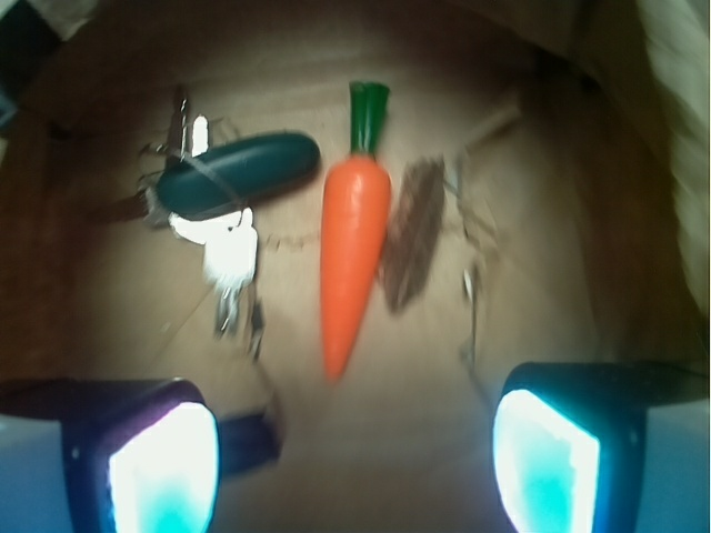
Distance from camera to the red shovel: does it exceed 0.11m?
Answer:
The camera can't see the red shovel from here.
how far away is pixel (397, 356) from the camera in this shot
(in m) Roughly is fine.
Answer:
0.17m
Where in the image can you see the dark green key fob?
Answer:
(238, 173)
Checking: how far is pixel (436, 269) from pixel (409, 26) (m)? Roughly is fine.
Answer:
0.12m
Find the bark chip and give the pixel.
Answer:
(413, 233)
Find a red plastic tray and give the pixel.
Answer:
I don't see a red plastic tray.
